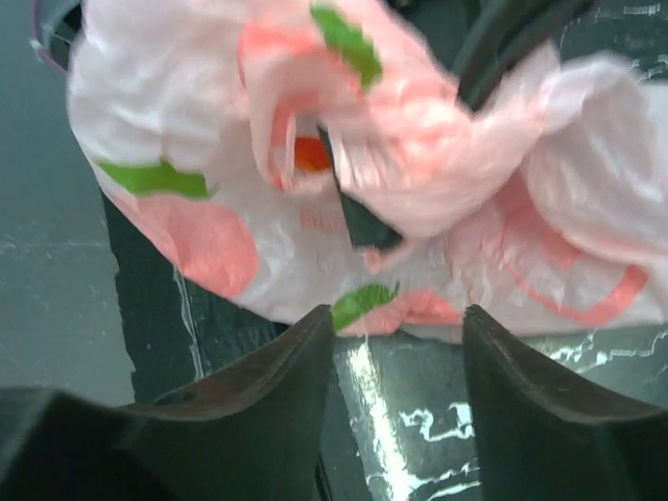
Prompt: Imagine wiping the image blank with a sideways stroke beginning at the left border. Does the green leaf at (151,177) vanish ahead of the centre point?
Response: Yes.

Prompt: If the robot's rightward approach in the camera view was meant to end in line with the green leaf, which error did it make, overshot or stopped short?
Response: Overshot.

